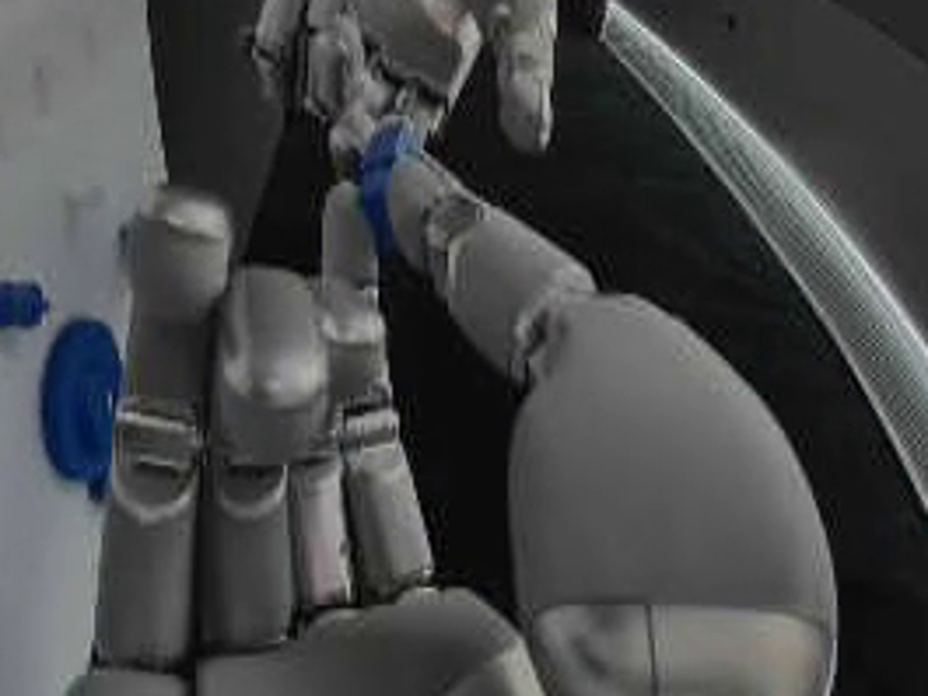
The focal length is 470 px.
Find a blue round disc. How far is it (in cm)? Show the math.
Position in the image: (82, 403)
Edge pixels: (67, 481), (89, 318)
Apparent size = sqrt((89 - 67)^2 + (481 - 318)^2) = 164 px
Physical size ≈ 6.0 cm
Depth = focal length * physical size / apparent size = 470 * 6.0 / 164 = 17.2 cm
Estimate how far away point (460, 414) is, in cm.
86.8
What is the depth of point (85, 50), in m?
0.161
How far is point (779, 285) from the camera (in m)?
1.408
